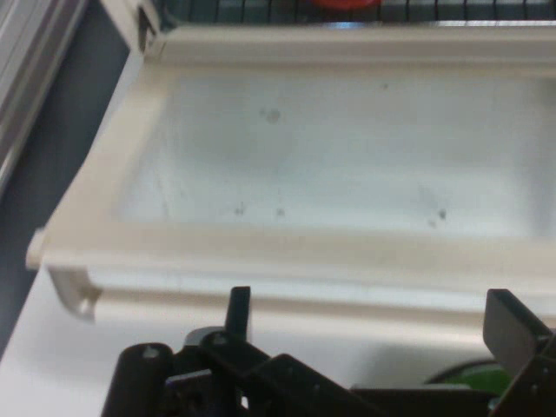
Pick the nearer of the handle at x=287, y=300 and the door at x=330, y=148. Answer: The handle is in front.
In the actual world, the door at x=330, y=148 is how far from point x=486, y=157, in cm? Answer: About 13.3cm apart.
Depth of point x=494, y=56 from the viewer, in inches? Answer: Estimated at 17.2in.
